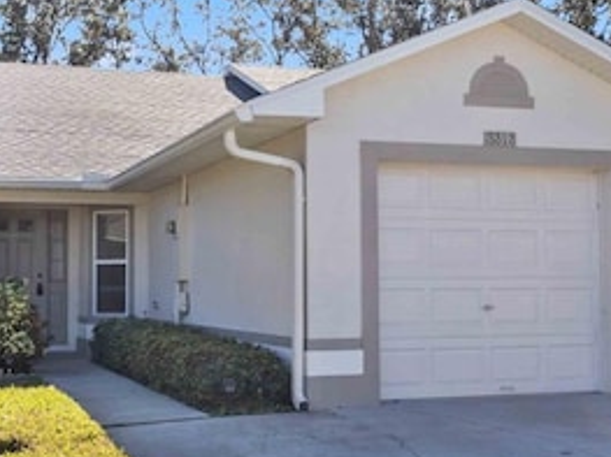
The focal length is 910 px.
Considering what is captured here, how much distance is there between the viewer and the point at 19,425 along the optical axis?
7661 mm

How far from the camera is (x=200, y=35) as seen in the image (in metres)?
36.2

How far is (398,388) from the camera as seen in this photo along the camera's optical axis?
9.43 meters

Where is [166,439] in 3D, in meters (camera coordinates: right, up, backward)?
(-1.17, -1.77, -7.45)

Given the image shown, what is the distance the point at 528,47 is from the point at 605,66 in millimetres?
835

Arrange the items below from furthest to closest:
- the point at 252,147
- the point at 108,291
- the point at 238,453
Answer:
the point at 108,291 > the point at 252,147 > the point at 238,453

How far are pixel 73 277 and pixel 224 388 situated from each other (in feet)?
19.7

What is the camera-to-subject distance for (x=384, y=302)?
30.8 ft

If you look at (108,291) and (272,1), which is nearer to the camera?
(108,291)

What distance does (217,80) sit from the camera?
18800 mm

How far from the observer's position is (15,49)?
107 ft

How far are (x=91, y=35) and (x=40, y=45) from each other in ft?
6.34

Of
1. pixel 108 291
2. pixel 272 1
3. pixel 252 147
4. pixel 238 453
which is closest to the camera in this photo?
pixel 238 453

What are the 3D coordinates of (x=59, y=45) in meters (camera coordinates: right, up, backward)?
(-9.21, 6.82, -33.72)

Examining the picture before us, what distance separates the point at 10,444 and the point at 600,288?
21.6 feet

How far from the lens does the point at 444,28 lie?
9337 mm

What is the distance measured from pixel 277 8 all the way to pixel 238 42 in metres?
2.00

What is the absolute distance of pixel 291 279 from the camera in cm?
928

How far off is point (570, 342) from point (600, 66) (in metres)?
3.00

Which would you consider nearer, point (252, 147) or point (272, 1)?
point (252, 147)

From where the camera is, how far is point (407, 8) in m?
33.8

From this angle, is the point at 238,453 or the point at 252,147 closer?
the point at 238,453

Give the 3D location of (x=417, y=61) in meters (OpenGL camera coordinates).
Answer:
(1.12, 1.70, -9.52)
